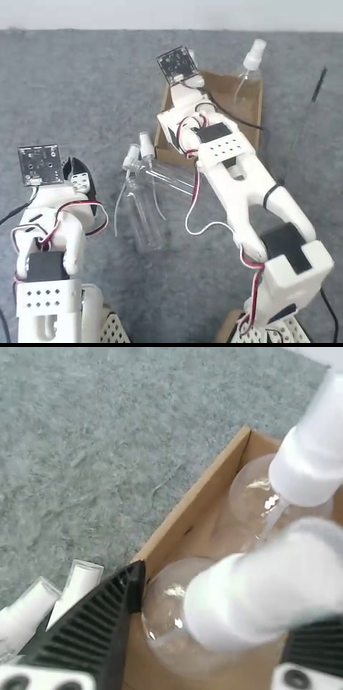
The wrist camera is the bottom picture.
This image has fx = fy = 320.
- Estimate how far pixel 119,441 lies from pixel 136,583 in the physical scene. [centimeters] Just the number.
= 16.1
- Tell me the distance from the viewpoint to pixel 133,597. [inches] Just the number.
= 4.7
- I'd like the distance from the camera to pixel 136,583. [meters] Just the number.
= 0.120
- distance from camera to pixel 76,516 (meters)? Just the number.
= 0.226
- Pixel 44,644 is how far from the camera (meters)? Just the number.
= 0.086
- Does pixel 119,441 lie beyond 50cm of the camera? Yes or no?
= no
